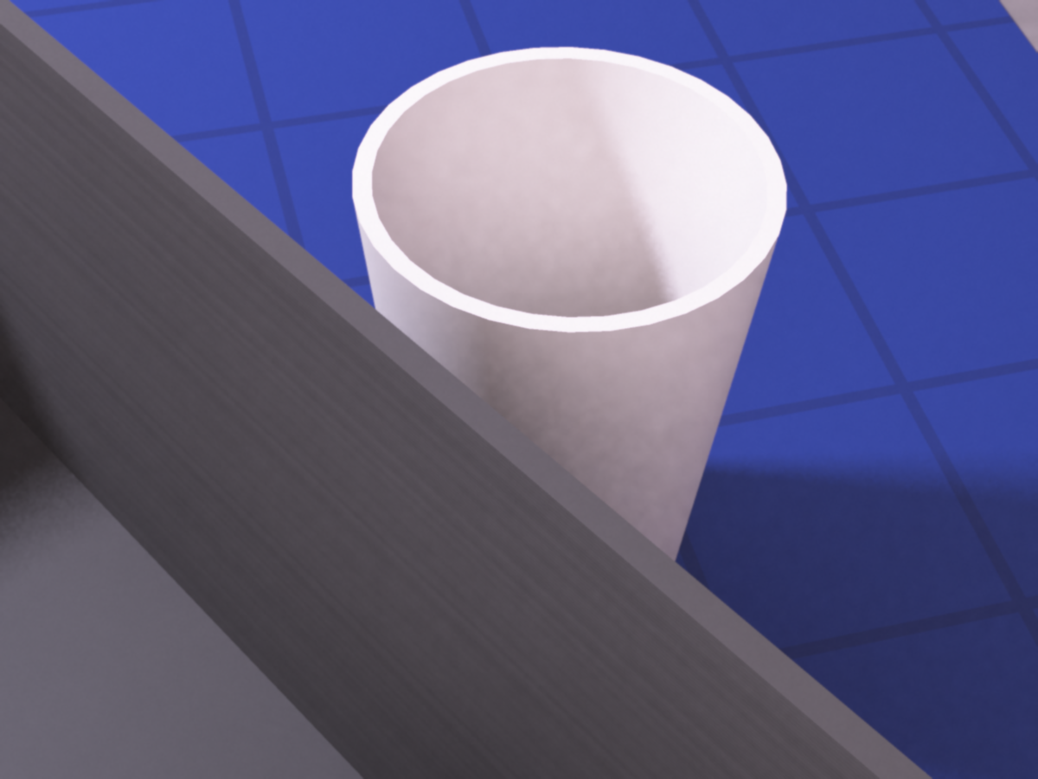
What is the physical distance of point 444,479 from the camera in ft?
0.803

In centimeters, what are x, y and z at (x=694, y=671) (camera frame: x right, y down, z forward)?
(2.0, 3.3, 21.8)

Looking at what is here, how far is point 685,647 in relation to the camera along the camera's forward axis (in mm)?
217

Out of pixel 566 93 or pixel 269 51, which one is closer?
pixel 566 93

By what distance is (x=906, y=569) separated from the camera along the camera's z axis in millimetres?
369

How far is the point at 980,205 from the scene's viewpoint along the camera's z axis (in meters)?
0.445

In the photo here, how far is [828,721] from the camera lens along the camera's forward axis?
0.203 m

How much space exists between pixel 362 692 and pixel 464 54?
0.722ft

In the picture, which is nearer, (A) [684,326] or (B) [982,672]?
(A) [684,326]

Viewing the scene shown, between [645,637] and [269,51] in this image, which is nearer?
[645,637]

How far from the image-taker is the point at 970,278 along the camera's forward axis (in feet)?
1.402

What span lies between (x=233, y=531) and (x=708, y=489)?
10.8 centimetres

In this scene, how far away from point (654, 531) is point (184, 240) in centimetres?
10.5

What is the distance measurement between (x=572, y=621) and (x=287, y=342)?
0.059 m

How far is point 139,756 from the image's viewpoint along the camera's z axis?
0.333m

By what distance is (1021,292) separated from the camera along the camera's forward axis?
424mm

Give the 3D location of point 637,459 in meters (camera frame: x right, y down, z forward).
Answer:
(0.019, 0.011, 0.307)

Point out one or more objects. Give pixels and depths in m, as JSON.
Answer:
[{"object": "cup", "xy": [578, 235], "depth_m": 0.346}]
